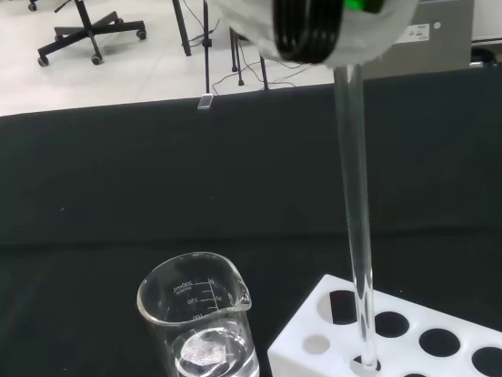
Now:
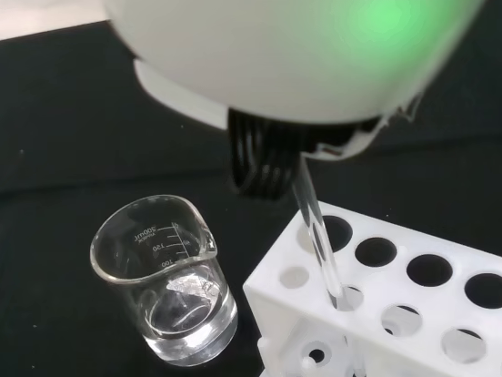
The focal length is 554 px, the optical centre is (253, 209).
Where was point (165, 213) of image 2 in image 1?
[205, 268]
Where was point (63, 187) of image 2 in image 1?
[99, 244]
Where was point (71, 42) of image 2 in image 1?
[113, 117]
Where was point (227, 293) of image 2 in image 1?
[253, 351]
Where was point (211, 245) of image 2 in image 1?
[246, 298]
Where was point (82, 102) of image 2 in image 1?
[121, 170]
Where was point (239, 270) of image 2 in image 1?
[261, 330]
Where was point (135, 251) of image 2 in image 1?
[174, 301]
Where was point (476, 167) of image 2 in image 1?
[482, 254]
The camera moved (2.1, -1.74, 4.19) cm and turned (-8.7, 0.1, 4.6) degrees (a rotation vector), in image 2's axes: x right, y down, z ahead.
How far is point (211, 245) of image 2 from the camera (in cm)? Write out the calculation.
Match in image 1: (246, 298)
Lens distortion: small
Corrected for the turn = (246, 298) rotated by (8.7, -0.1, -4.6) degrees = (249, 214)
Parallax in x = 249 - 211 = 38 px
Pixels from centre = 249 - 253 = -4 px
Depth = (focal length · move right - pixels from centre · move ahead) / parallax = (554 · 2.1 - (-4) · 4.19) / 38 = (1163.4 - (-16.76)) / 38 = 1180.16 / 38 = 31.1 cm
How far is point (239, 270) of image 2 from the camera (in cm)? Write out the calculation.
Match in image 1: (261, 330)
Lens distortion: small
Corrected for the turn = (261, 330) rotated by (8.7, -0.1, -4.6) degrees = (266, 243)
Parallax in x = 266 - 239 = 27 px
Pixels from centre = 266 - 253 = 13 px
Depth = (focal length · move right - pixels from centre · move ahead) / parallax = (554 · 2.1 - 13 · 4.19) / 27 = (1163.4 - 54.47) / 27 = 1108.93 / 27 = 41.1 cm
